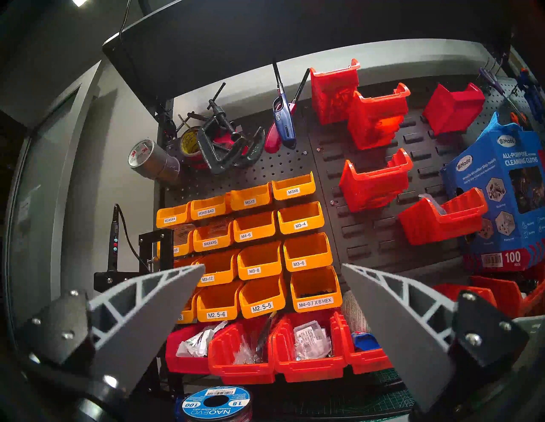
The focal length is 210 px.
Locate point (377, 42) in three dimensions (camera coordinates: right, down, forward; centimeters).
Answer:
(44.9, -71.7, 74.8)

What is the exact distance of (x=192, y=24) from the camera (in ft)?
1.522

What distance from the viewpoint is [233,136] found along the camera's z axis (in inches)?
16.65

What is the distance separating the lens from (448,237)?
0.304 metres

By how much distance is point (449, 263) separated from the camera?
0.406m

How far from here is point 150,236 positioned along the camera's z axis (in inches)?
17.38

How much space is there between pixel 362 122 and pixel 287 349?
17.84 inches

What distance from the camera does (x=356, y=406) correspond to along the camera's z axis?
277 millimetres

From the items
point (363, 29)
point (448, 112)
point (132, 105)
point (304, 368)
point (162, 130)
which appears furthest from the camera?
point (132, 105)

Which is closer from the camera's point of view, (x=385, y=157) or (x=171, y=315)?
(x=171, y=315)

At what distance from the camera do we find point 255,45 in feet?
1.863

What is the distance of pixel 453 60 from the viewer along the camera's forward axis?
2.149ft

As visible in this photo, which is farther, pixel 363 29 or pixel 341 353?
pixel 363 29

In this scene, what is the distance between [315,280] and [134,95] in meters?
1.290

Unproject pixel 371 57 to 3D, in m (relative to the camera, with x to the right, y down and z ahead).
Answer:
(0.401, -0.620, 0.735)

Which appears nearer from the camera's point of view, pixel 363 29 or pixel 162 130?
pixel 363 29

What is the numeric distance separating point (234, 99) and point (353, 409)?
0.969 m

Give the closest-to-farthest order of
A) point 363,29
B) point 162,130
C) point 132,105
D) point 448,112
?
point 448,112, point 363,29, point 162,130, point 132,105

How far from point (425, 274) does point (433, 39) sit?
1041mm

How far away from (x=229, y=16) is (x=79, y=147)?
116.5cm

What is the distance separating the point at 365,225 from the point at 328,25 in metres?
0.593

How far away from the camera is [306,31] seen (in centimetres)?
54.5

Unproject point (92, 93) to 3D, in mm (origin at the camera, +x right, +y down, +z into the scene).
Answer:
(-1089, -716, 1010)
